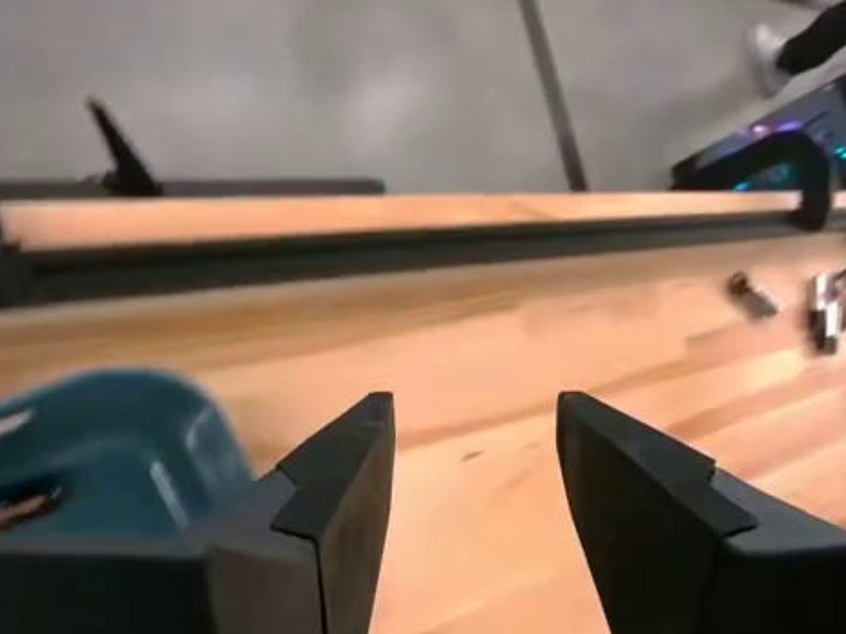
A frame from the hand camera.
Query: On a centred gripper, which side is a bumper pad against the teal bin @ (108, 452) least needed, left or right?
Result: Right
Query: Would you be wrong to say the teal bin @ (108, 452) is in neither the centre nor the left of the picture?
Result: Yes
